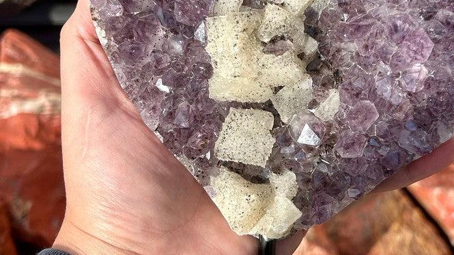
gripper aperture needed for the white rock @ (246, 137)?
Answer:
approx. 1.0 inches
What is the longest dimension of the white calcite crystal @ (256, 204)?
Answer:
approx. 1.6 inches
